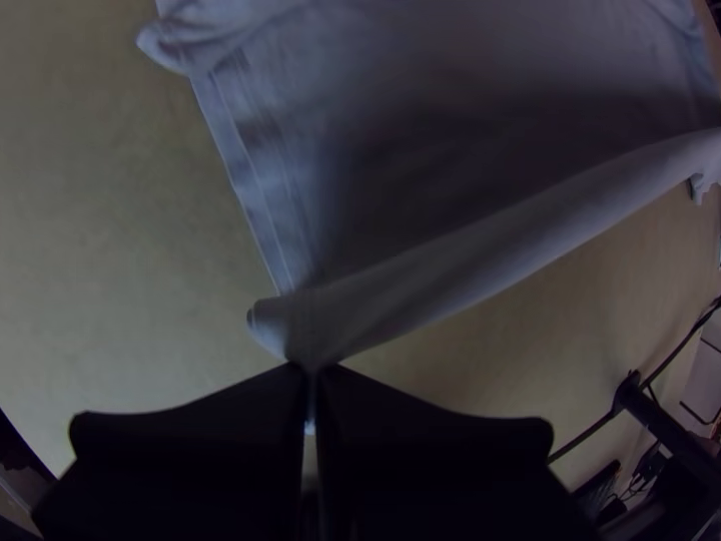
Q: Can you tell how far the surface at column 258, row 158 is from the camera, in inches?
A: Its depth is about 7 in.
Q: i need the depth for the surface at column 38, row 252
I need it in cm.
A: I'd estimate 15 cm.
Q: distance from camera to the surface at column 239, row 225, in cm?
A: Maybe 18 cm.
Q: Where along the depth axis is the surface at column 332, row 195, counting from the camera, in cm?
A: Around 18 cm.
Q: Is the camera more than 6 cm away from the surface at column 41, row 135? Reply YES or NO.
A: YES.
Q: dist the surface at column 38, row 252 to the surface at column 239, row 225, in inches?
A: Approximately 6 in.
